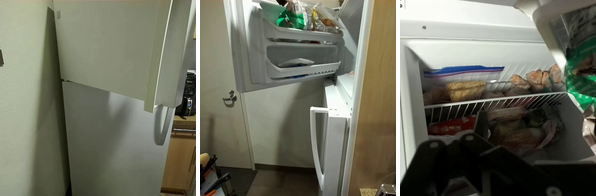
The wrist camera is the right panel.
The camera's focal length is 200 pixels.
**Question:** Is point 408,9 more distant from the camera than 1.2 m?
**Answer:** no

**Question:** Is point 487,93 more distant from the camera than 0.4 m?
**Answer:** yes

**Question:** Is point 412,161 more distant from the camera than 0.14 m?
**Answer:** no

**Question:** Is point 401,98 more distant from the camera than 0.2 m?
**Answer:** yes

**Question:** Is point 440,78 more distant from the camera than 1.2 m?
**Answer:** no

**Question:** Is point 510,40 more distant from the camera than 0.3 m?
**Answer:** yes

